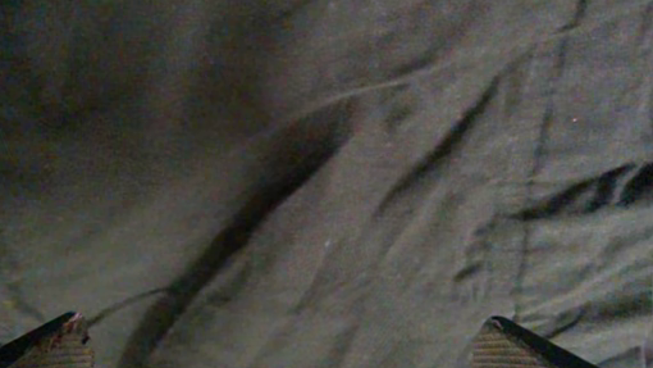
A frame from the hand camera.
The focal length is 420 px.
Needed: the hand-frame displacement taking the fingertips to the black cloth at pixel (351, 145). Answer in metres. Just the number. Positive means left and up and forward.
(-0.024, 0.022, 0.067)
